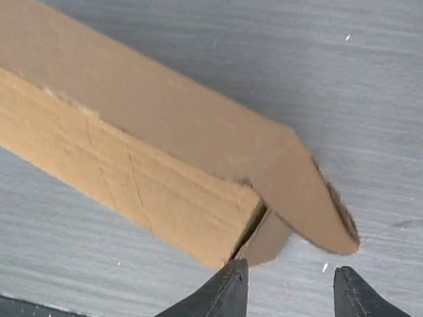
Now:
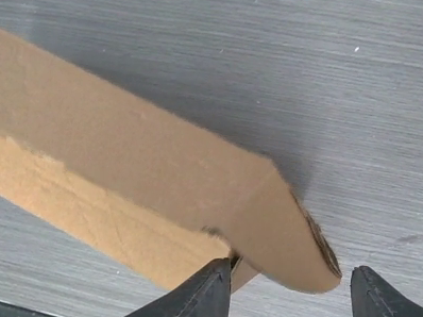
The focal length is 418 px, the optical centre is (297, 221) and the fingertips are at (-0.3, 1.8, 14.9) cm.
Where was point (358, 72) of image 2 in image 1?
[350, 61]
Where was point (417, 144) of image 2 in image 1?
[409, 129]
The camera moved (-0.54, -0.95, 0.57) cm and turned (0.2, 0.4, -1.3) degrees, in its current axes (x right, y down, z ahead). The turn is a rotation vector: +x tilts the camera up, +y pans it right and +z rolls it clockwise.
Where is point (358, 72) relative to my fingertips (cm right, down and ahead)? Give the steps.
In image 1: (350, 61)
Lens distortion: small
With the camera's turn undone = (350, 61) rotated by (-0.2, -0.4, 1.3) degrees = (351, 64)
Shift in y = 64 - 72 = -8 px, too small to triangulate
Depth by eye: about 33.9 cm
Right of the camera = (x - centre x) * depth / focal length = (358 - 297) * 33.9 / 418 = 4.9 cm
Down from the camera = (y - centre y) * depth / focal length = (72 - 221) * 33.9 / 418 = -12.1 cm
From the fingertips = (right, down, depth) - fingertips = (4.9, -12.1, 33.9) - (-0.3, 1.8, 14.9) = (5.2, -13.9, 19.0) cm
If I closed now, would that point be between the fingertips? no
